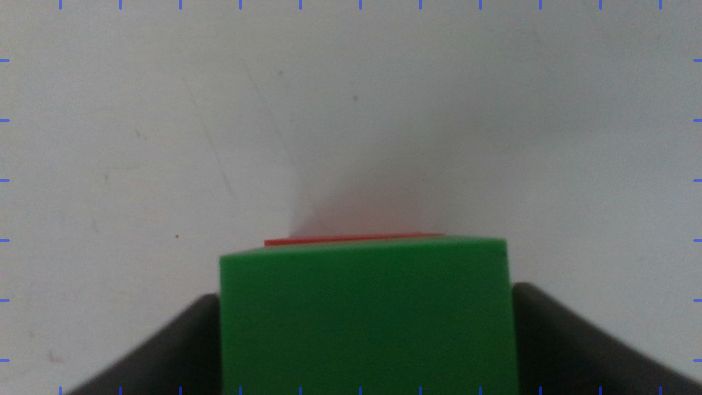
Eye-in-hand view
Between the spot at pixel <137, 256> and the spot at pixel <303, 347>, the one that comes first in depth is the spot at pixel <303, 347>.
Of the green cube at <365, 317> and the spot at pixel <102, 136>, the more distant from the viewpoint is the spot at pixel <102, 136>.
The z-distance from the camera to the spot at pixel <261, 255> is 8.2 cm.
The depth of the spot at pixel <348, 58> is 18.6 cm.
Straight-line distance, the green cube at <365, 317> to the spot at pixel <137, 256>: 12.9 cm.
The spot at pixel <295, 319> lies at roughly 8.2 cm from the camera.
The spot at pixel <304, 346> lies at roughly 8.1 cm from the camera.
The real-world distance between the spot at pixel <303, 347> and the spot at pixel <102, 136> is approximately 14.2 cm.
